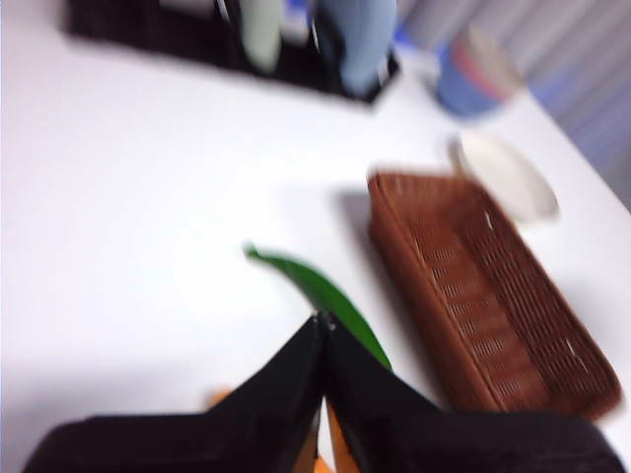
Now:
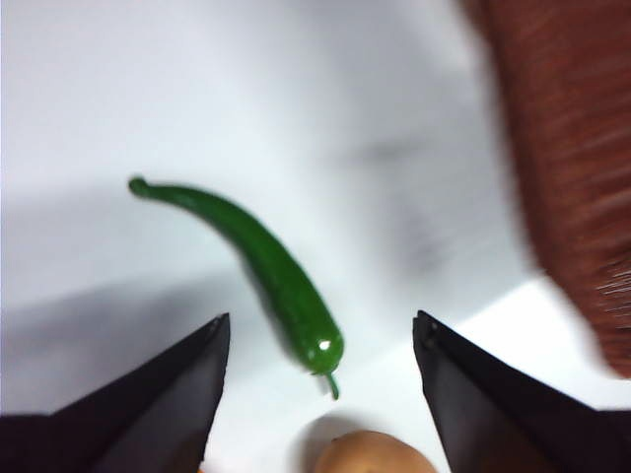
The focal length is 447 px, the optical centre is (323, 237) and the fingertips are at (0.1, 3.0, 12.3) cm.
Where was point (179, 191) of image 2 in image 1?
[283, 262]
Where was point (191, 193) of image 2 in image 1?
[292, 265]
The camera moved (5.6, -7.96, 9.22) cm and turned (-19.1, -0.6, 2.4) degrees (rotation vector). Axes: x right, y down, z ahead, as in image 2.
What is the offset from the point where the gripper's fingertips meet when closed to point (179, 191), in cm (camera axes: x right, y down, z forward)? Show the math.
Match in image 1: (283, 262)
Lens distortion: small
Corrected for the turn = (283, 262) rotated by (19.1, 0.6, -2.4) degrees = (284, 111)
Disparity in x = 284 - 179 = 105 px
Pixels from centre = 284 - 323 = -39 px
Depth = (focal length · move right - pixels from centre · move ahead) / disparity = (447 · 5.6 - (-39) · 9.22) / 105 = (2503.2 - (-359.58)) / 105 = 2862.78 / 105 = 27.3 cm
Right of the camera = (x - centre x) · depth / focal length = (179 - 323) · 27.3 / 447 = -8.8 cm
Down from the camera = (y - centre y) · depth / focal length = (191 - 237) · 27.3 / 447 = -2.8 cm
From the fingertips = (right, down, depth) - fingertips = (-8.8, -2.8, 27.3) - (0.1, 3.0, 12.3) = (-8.9, -5.8, 15.0) cm
Between the fingers? no
